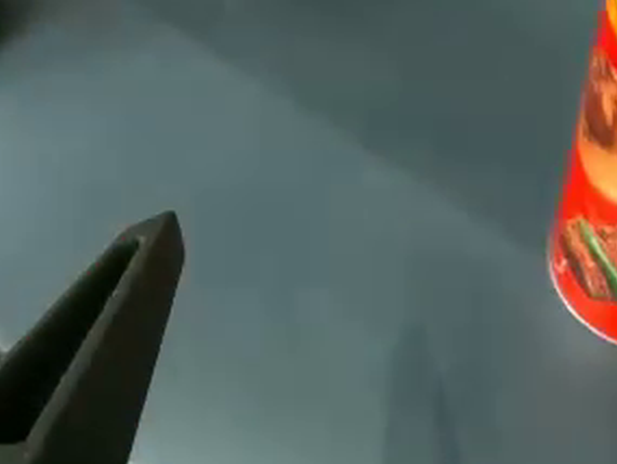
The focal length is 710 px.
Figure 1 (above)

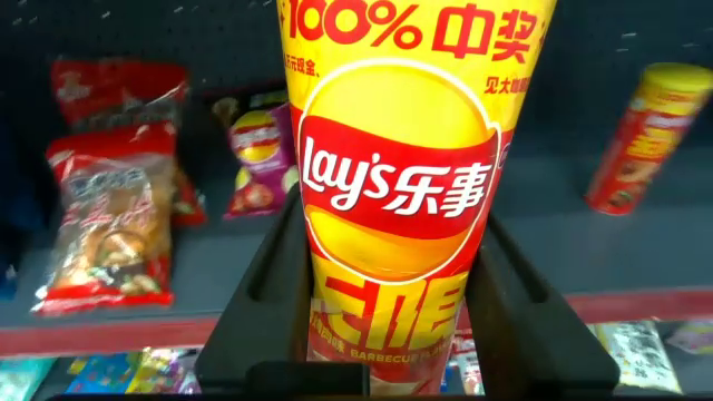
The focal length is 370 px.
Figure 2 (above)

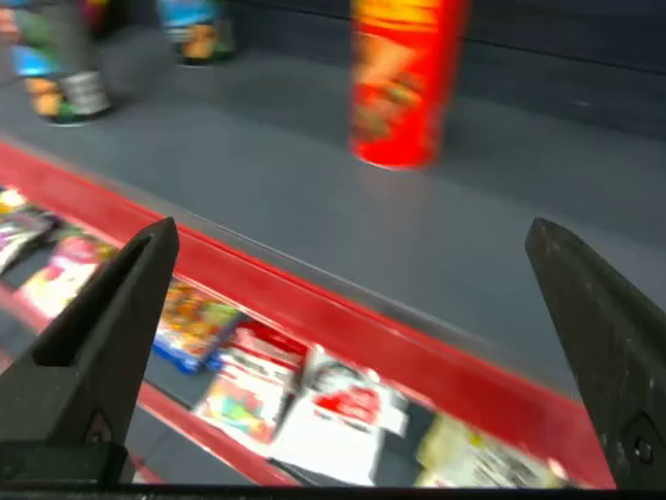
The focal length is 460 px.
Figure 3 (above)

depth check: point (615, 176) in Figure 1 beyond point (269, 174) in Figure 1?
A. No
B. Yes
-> A
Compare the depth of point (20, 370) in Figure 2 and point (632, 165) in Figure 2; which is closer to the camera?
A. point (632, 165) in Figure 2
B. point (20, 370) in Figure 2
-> A
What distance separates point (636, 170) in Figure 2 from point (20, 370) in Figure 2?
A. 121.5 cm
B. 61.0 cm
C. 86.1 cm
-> A
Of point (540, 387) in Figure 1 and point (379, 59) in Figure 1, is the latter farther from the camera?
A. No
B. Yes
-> B
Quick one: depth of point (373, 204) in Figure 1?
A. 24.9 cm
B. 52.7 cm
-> A
